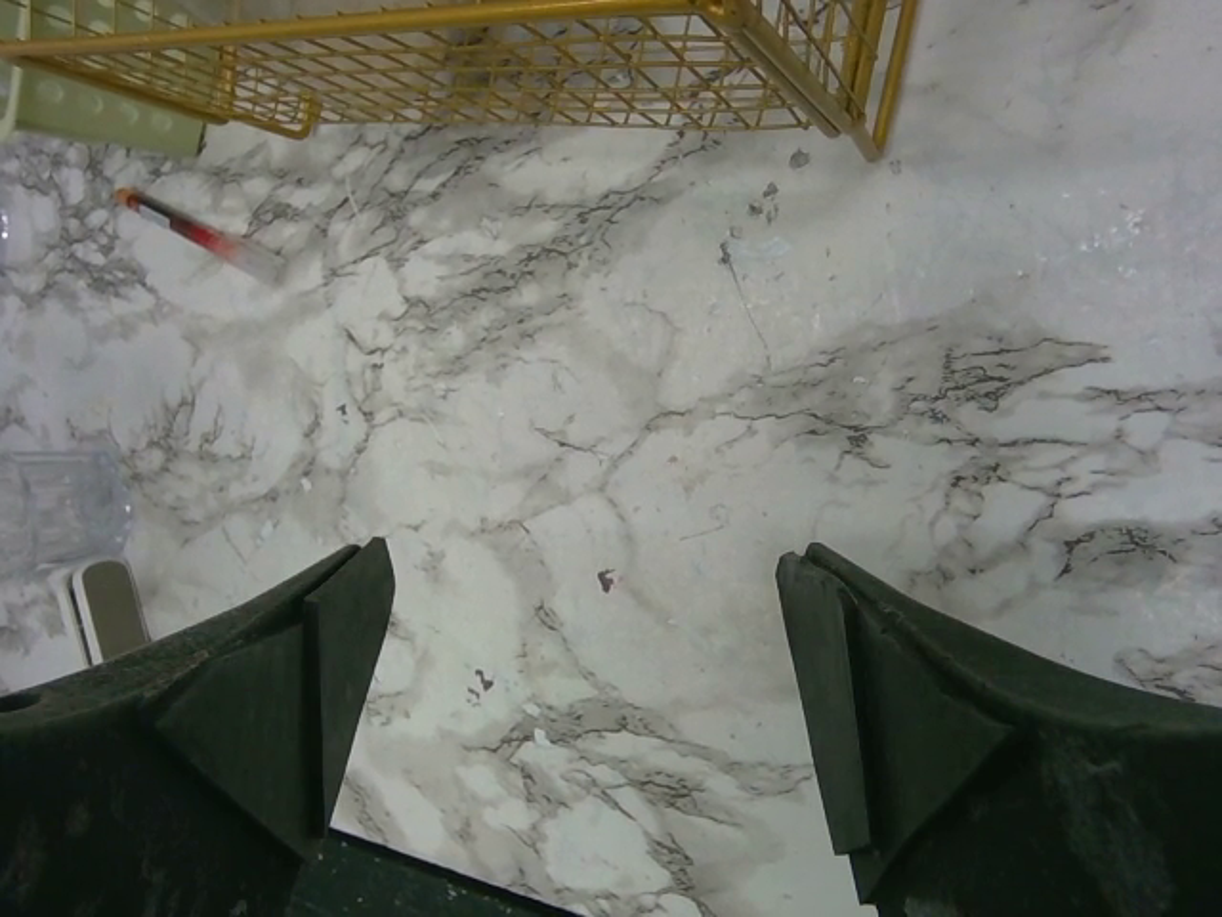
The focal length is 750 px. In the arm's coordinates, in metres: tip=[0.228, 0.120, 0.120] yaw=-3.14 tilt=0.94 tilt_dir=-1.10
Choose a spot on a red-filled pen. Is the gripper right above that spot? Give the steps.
Red-filled pen: at (249, 256)
Going straight down, the gripper lands at: (777, 503)
Error right in the picture ≈ -0.256 m
Error up in the picture ≈ 0.107 m
Picture right, in the arm's axes = (cos(yaw), sin(yaw)) = (cos(-3.14), sin(-3.14)) = (-1.000, -0.002)
Picture up, in the arm's axes = (-sin(yaw), cos(yaw)) = (0.002, -1.000)
Move = error right * picture right + error up * picture up = -0.256 * (-1.000, -0.002) + 0.107 * (0.002, -1.000) = (0.256, -0.106) m
Goal = tip + move = (0.228, 0.120) + (0.256, -0.106) = (0.484, 0.014) m
Length of the move = sqrt(0.256^2 + (-0.106)^2) = 0.277 m
Lined up (within 0.02 m)? 0.277 >= 0.02, so no
